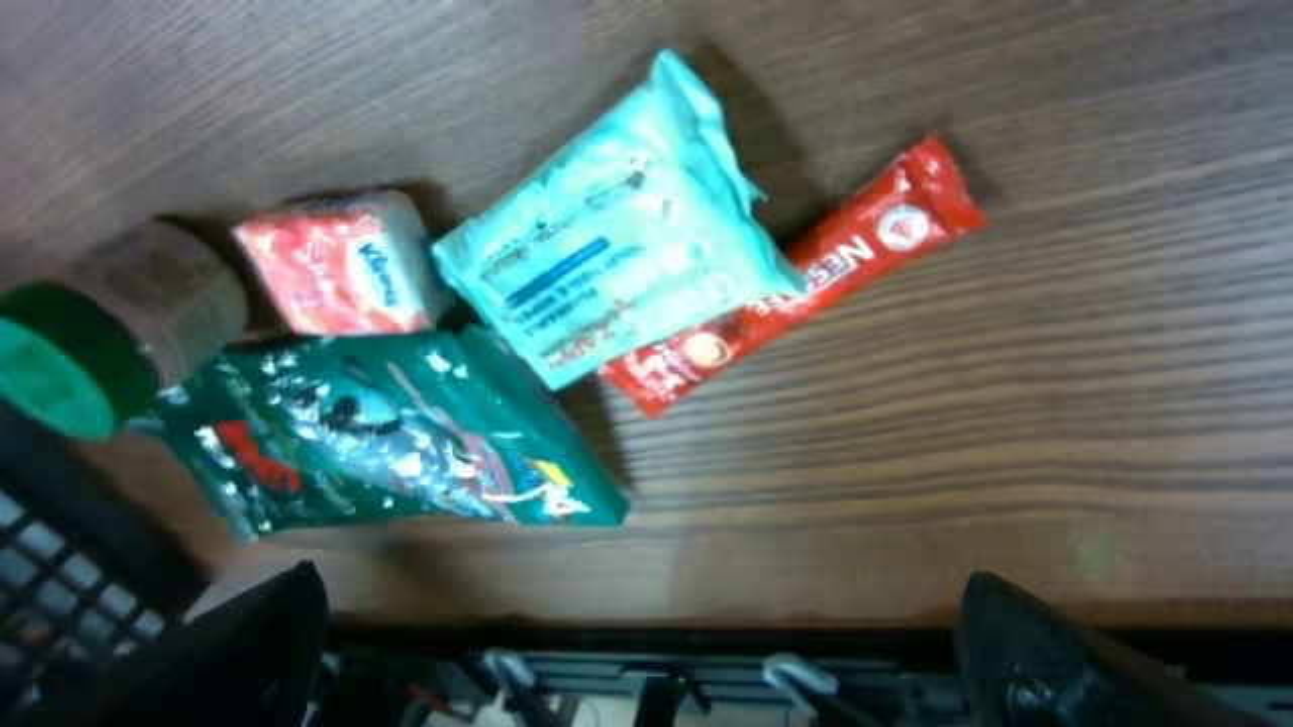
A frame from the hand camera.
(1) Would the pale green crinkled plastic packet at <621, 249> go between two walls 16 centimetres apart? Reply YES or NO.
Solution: YES.
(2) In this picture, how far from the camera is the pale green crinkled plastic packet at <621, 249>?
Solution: The depth of the pale green crinkled plastic packet at <621, 249> is 22.2 centimetres.
